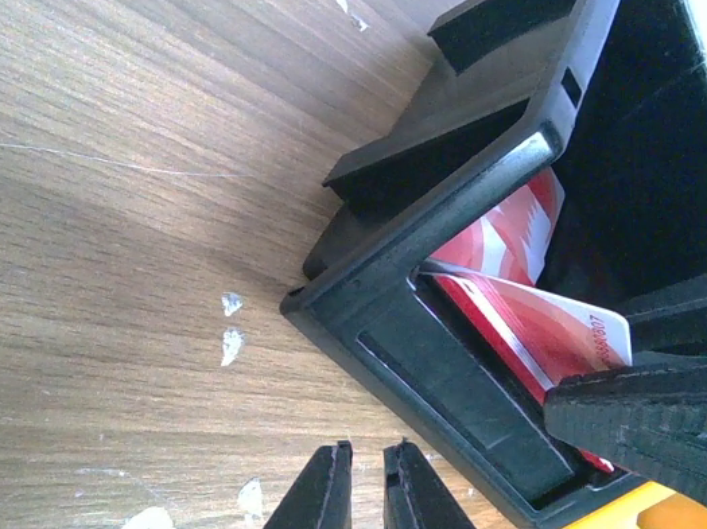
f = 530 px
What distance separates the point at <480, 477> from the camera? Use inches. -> 5.8 in
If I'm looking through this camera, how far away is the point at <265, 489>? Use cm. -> 13.5 cm
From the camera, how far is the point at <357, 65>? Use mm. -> 185 mm
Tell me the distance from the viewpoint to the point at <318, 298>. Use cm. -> 11.4 cm
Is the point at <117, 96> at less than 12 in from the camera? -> yes
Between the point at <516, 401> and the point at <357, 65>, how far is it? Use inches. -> 4.8 in
